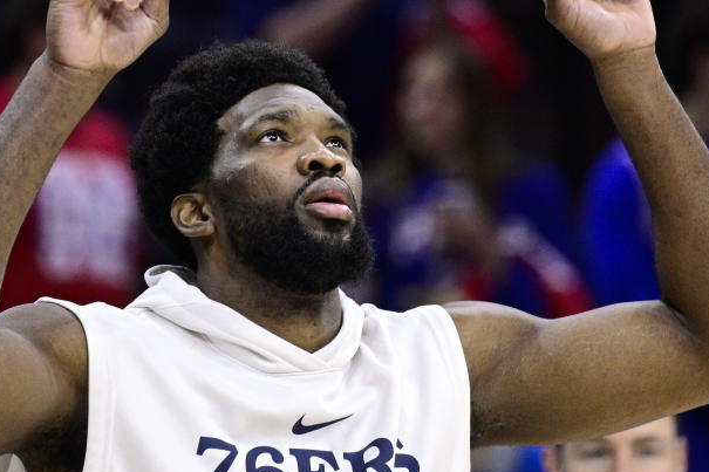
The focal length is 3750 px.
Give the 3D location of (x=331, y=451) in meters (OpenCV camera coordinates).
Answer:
(-0.04, 0.36, 6.18)

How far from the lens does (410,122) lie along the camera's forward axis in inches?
465

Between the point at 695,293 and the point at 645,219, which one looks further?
the point at 645,219

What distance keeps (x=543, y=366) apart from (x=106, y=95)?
25.0 ft

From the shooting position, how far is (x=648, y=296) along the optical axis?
35.6ft

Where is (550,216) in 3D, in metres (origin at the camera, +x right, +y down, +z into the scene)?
(0.64, -0.06, 12.21)

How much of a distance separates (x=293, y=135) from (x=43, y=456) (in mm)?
805

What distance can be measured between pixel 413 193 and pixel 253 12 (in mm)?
1010

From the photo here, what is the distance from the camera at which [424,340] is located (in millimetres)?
6598

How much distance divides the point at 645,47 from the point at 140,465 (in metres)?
1.14

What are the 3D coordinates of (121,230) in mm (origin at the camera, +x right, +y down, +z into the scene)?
(-728, -18, 11690)

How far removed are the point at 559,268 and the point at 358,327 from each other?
16.7 feet

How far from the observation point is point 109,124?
39.8 ft

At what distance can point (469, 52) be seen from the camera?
12.1 meters

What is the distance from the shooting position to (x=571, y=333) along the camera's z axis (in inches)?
258

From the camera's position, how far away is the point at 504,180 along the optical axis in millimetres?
11956

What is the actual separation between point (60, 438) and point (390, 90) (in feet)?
21.9

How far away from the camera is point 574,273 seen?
12.3 meters

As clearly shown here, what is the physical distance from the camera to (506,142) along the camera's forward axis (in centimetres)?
1213
